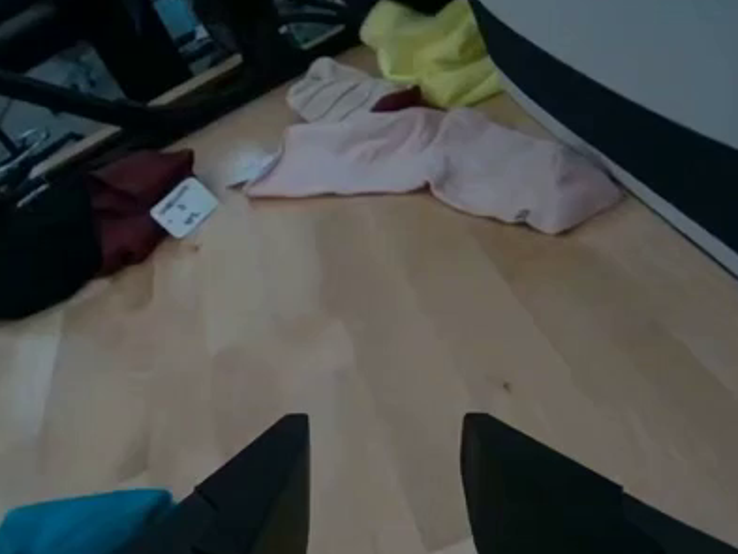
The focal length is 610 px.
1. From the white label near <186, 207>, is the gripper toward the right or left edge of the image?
Right.
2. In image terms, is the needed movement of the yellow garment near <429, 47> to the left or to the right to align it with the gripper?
Left.
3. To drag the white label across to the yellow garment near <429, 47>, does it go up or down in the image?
Up.
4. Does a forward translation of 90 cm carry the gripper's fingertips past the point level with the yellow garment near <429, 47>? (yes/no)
Yes.
